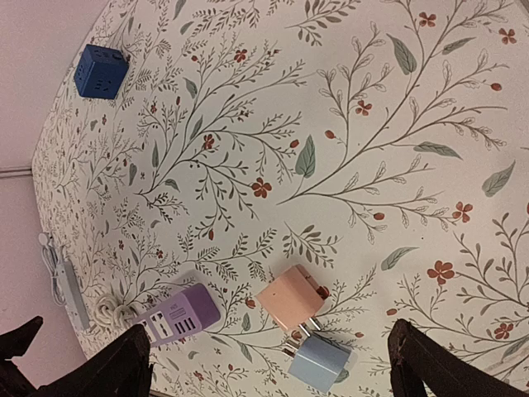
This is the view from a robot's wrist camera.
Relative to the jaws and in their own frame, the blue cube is 22 centimeters to the left, 12 centimeters up and 29 centimeters forward.
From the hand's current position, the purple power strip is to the left.
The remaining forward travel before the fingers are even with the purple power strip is 14 centimeters.
